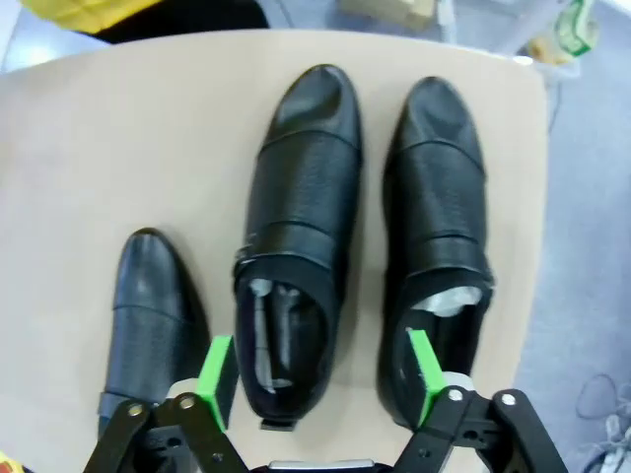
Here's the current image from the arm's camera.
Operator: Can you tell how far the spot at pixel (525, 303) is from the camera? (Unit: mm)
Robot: 292 mm
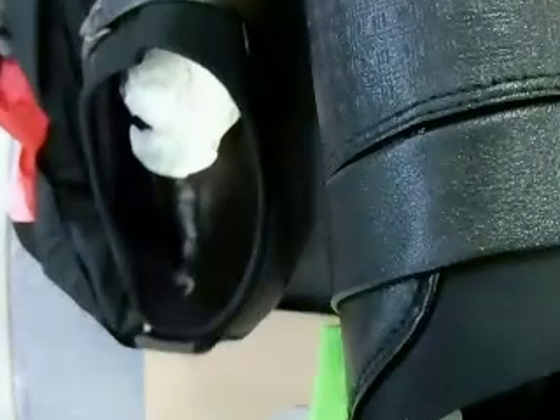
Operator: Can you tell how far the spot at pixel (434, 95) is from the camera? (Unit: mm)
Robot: 91 mm
